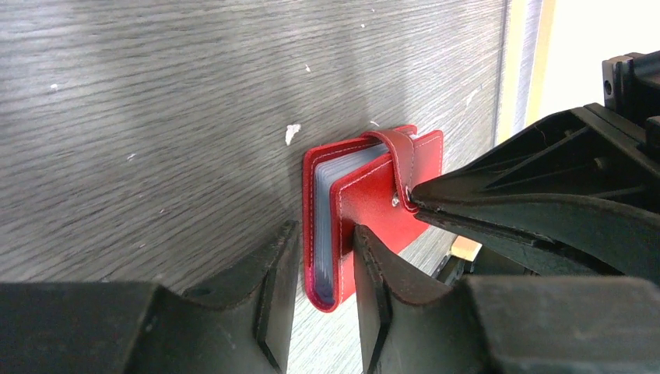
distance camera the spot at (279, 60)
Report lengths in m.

~0.127 m

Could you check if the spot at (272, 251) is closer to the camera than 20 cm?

Yes

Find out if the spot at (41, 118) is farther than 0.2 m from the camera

No

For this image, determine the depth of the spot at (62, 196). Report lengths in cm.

~8.3 cm

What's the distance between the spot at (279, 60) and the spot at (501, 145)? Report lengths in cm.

~11.1 cm

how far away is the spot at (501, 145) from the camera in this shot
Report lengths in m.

~0.160 m

